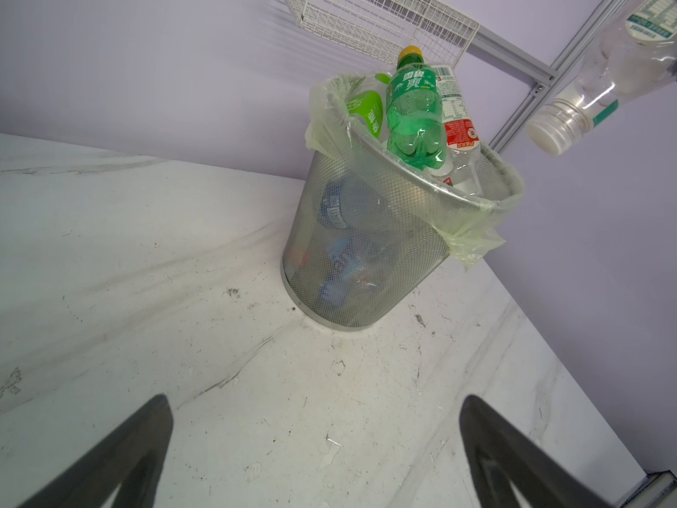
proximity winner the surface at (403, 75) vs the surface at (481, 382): the surface at (403, 75)
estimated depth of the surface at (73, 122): 48 cm
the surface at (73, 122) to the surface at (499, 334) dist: 93 cm
